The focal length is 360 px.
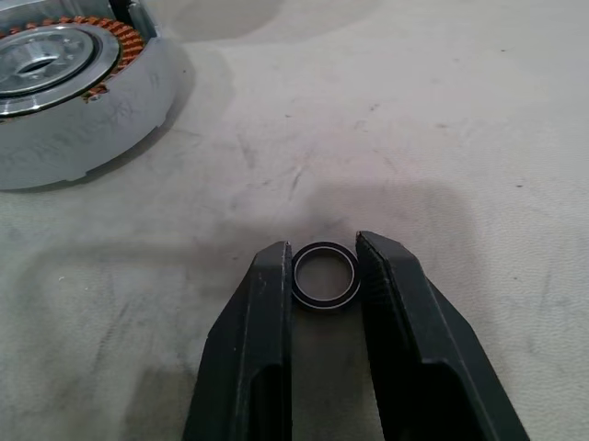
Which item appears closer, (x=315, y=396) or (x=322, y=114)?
(x=315, y=396)

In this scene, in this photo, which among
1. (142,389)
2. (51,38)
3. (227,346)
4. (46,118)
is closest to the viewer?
(227,346)

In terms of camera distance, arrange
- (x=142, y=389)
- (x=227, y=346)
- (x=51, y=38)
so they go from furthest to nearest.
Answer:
(x=51, y=38), (x=142, y=389), (x=227, y=346)

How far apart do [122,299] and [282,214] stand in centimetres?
5.2

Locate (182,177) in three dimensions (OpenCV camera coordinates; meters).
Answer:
(-0.036, -0.014, 0.123)

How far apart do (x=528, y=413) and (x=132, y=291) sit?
102 mm

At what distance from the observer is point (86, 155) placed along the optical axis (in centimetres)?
11.7

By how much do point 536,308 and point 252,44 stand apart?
6.11 inches

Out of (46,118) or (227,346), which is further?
(46,118)

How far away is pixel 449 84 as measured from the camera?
0.482 feet

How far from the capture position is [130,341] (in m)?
0.092

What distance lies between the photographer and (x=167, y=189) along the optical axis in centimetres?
12.0

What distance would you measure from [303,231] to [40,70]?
102 millimetres

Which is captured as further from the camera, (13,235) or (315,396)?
(13,235)

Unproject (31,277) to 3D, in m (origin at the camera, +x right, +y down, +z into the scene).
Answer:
(-0.074, 0.017, 0.103)

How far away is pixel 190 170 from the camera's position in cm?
12.5

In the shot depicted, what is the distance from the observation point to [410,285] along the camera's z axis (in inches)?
2.76

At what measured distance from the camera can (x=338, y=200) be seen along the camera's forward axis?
0.381 ft

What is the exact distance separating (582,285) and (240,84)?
0.451 feet

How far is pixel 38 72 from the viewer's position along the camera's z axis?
0.117 meters

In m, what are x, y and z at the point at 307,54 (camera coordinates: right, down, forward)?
(0.009, -0.075, 0.163)

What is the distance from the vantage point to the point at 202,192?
0.119 meters

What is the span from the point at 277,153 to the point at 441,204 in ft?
0.189
